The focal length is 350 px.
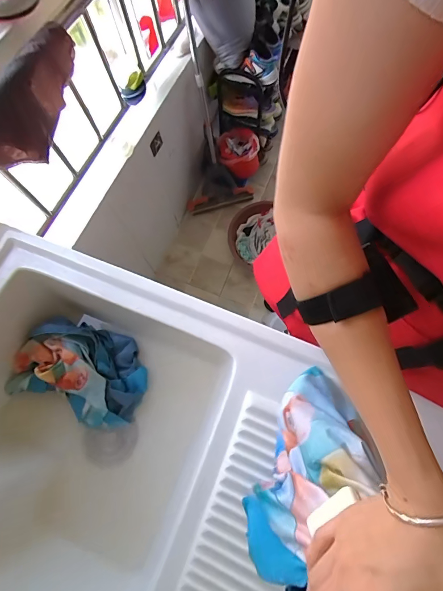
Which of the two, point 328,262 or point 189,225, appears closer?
point 328,262

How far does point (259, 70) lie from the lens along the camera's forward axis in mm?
1173

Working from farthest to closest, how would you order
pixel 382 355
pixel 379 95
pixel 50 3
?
pixel 50 3
pixel 382 355
pixel 379 95

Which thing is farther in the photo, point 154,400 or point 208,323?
point 154,400

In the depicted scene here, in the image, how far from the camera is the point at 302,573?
1.086ft

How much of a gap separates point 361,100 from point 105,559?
30.63 inches

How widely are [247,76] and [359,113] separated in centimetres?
122.4

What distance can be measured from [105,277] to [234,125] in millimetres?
1192

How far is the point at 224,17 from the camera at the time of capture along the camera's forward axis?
1.040m

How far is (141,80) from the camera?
0.915 m

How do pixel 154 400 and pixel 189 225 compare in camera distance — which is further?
pixel 189 225

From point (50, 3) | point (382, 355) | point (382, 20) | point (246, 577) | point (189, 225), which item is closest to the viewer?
point (382, 20)

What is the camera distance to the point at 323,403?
1.493ft

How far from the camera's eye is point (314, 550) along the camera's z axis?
0.994ft

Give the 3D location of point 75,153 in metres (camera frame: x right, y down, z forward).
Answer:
(-0.413, -0.405, 0.957)

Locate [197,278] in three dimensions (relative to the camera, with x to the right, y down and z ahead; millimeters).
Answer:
(-116, -92, 1717)

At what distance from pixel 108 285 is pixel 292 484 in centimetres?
43.3

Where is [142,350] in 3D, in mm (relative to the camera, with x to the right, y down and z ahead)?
(-167, 113, 767)

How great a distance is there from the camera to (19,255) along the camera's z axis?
654 mm

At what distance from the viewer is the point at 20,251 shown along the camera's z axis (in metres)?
0.654

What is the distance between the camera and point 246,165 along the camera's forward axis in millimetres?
1561

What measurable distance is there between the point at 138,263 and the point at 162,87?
0.729 m

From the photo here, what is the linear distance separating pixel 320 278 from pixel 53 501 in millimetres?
684
